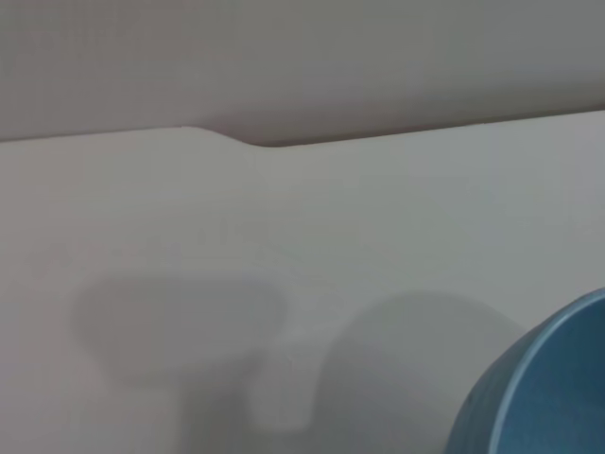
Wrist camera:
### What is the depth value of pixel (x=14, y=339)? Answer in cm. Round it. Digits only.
28

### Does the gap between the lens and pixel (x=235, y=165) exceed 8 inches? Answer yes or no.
yes

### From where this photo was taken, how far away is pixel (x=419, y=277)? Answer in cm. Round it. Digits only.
34

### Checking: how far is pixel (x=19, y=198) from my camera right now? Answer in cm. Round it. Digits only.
32

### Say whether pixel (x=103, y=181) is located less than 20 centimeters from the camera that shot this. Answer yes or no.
no

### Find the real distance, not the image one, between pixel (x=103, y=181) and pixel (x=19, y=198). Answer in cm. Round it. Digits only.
5

